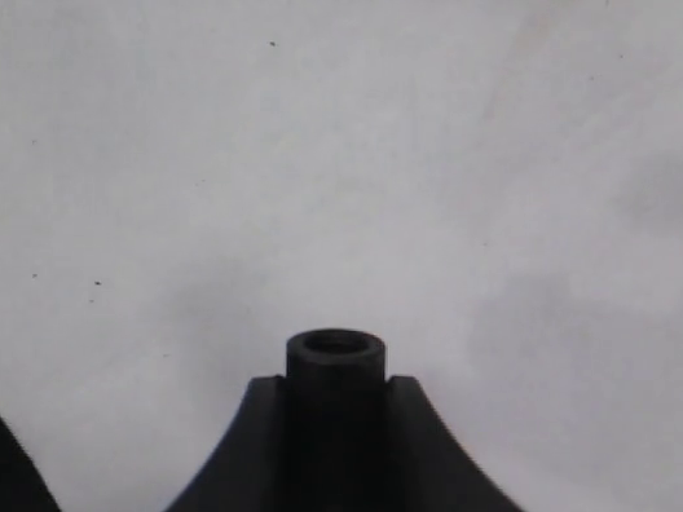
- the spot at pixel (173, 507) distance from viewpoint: 8.0 centimeters
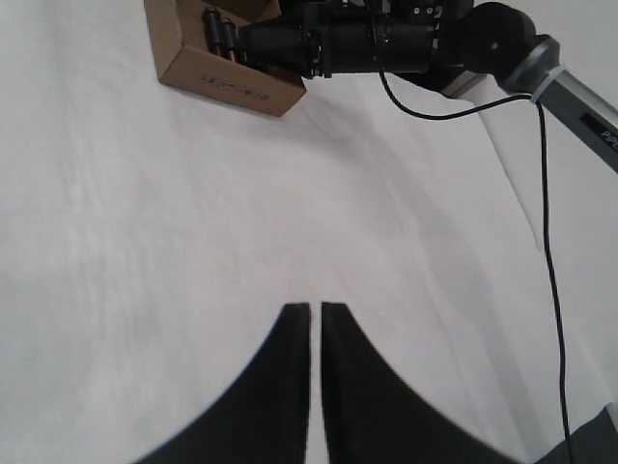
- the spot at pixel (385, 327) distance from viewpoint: 49.0 centimeters
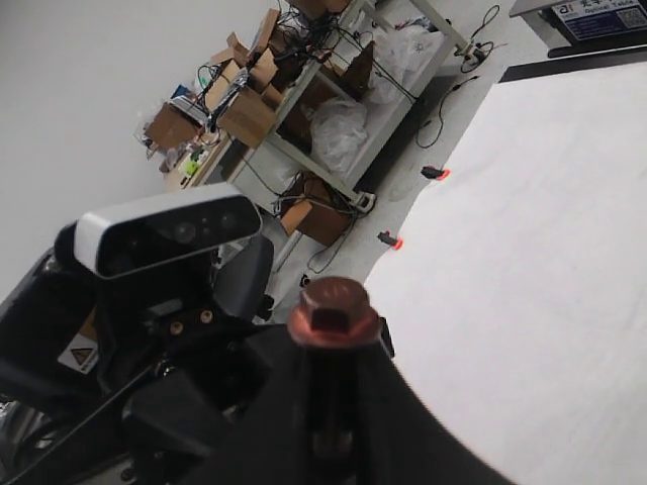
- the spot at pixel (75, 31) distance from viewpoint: 318.2 centimeters
